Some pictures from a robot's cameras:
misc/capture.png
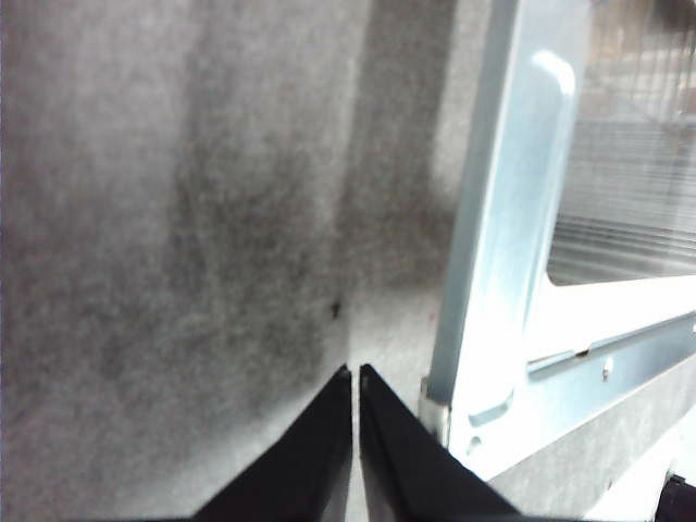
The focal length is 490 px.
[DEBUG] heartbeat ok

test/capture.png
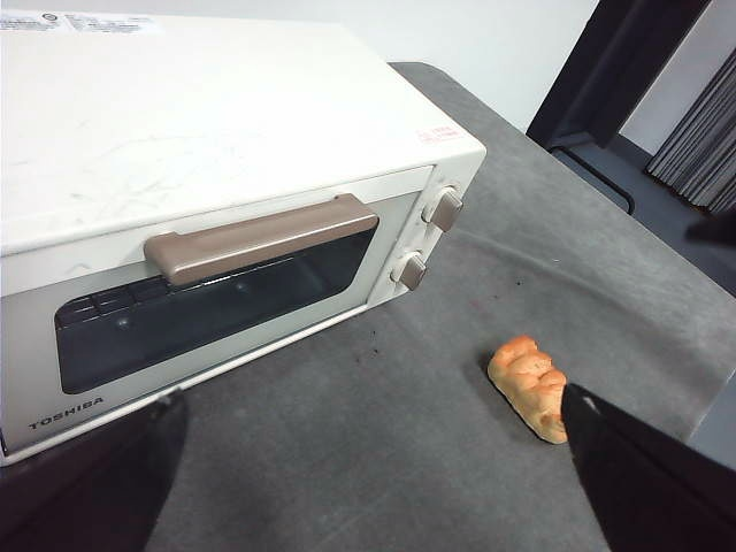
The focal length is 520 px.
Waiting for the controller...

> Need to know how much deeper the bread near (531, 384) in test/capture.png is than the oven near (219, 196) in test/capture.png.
about 22.6cm
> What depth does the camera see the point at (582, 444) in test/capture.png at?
about 10.9cm
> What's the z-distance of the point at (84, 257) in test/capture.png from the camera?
about 23.6cm
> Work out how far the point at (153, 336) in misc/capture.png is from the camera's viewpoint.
about 9.6cm
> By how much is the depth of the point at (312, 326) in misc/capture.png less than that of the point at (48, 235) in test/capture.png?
9.5cm
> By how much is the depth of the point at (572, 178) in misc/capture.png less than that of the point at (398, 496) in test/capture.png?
20.1cm
